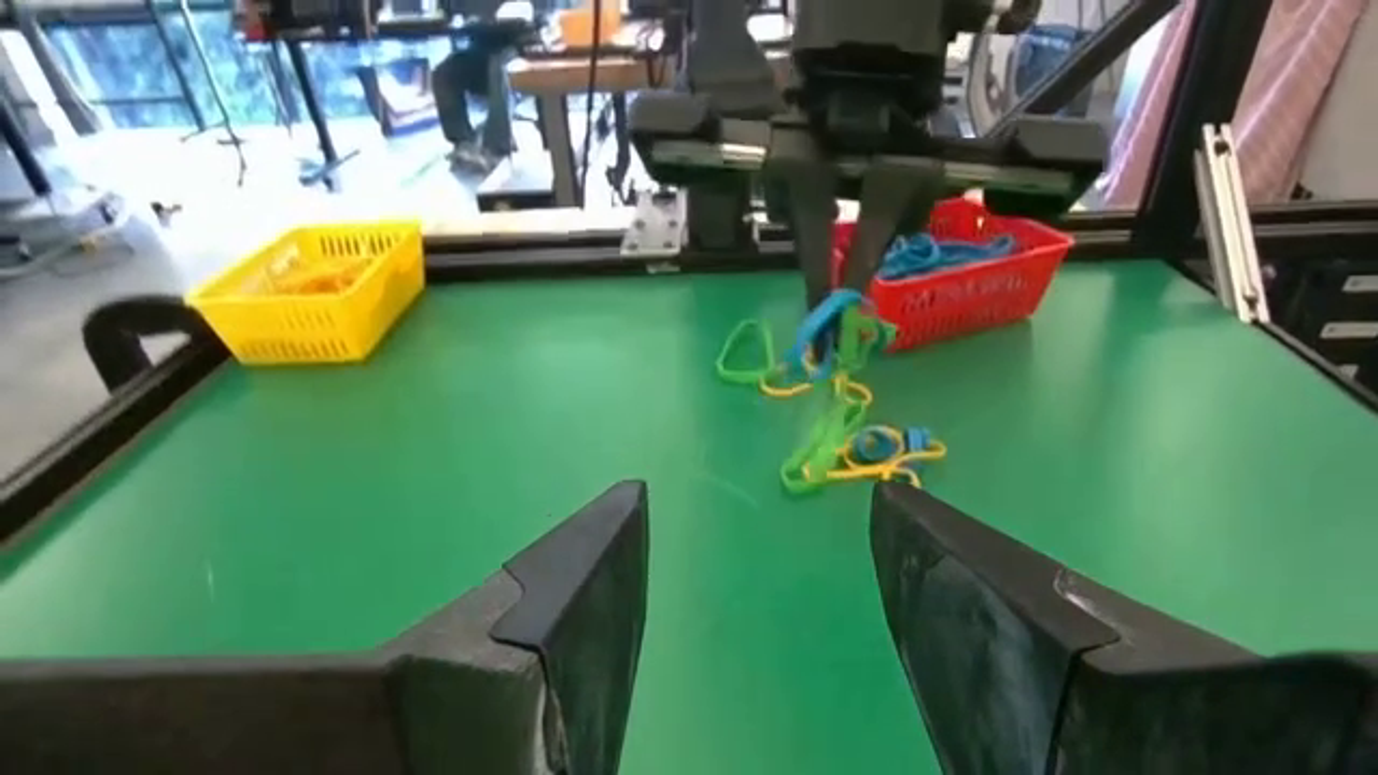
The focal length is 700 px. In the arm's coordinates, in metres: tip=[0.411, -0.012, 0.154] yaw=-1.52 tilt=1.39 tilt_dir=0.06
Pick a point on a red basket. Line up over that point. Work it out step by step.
Red basket: pixel (954, 302)
Where the gripper would land: below the picture
Gap right in the picture ≈ 0.151 m
Gap up in the picture ≈ 0.334 m
Picture right, in the arm's axes = (cos(yaw), sin(yaw)) = (cos(-1.52), sin(-1.52)) = (0.051, -0.999)
Picture up, in the arm's axes = (-sin(yaw), cos(yaw)) = (0.999, 0.051)
Move = gap right × picture right + gap up × picture up = 0.151 × (0.051, -0.999) + 0.334 × (0.999, 0.051) = (0.341, -0.134) m
Goal = tip + move = (0.411, -0.012) + (0.341, -0.134) = (0.752, -0.146) m
Length of the move = √(0.341² + (-0.134)²) = 0.366 m
Lined up before the move (within 0.02 m)? 0.366 ≥ 0.02, so no
